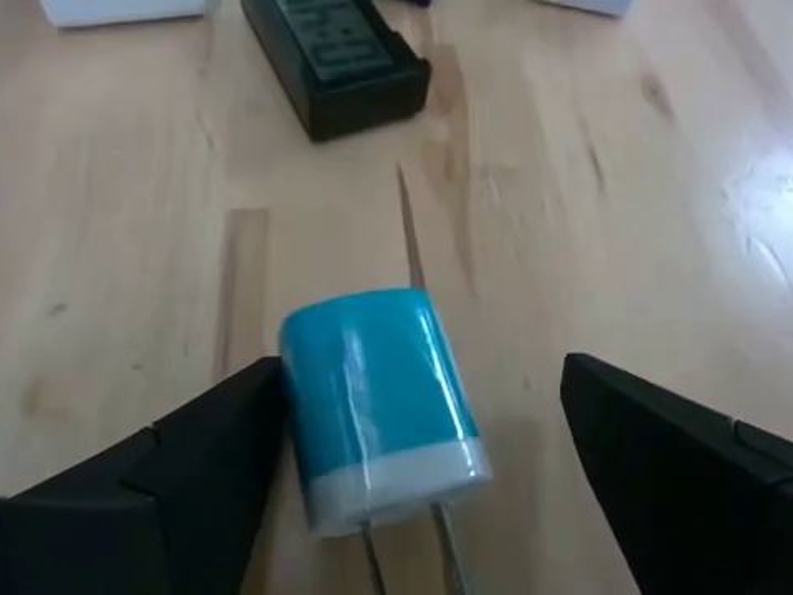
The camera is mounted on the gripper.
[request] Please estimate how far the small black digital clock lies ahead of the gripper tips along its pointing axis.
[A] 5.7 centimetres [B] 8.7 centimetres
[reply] A
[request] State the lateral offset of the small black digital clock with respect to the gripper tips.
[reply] 2.0 centimetres to the left.
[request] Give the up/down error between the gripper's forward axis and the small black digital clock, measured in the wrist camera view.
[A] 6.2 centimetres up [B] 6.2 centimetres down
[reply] A
